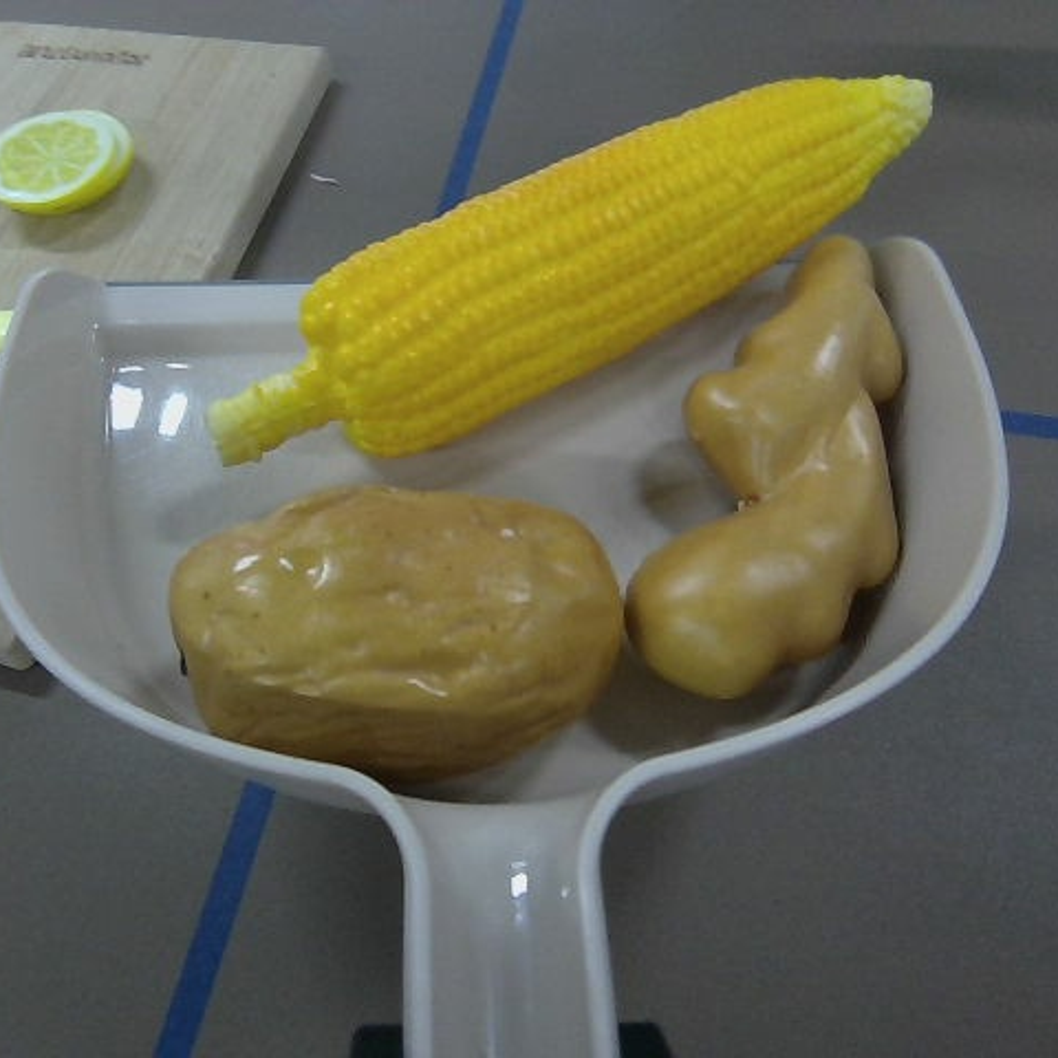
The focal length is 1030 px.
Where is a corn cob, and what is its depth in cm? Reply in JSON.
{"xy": [450, 320], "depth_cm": 21.3}
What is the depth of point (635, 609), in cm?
19.5
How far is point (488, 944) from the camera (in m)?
0.137
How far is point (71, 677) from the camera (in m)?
0.175
